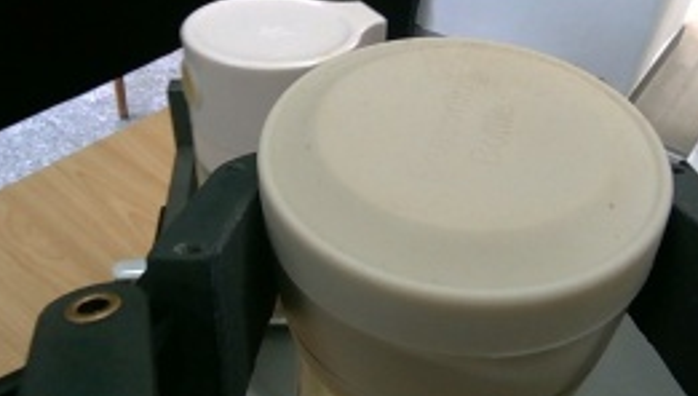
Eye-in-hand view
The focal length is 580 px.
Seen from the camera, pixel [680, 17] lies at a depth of 76.2 in.
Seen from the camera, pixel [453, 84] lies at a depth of 2.9 in.
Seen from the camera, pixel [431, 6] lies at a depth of 73.6 in.
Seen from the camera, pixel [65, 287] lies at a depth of 17.1 in.
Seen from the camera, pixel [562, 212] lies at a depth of 2.4 in.
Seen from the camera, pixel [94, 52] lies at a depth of 52.1 in.
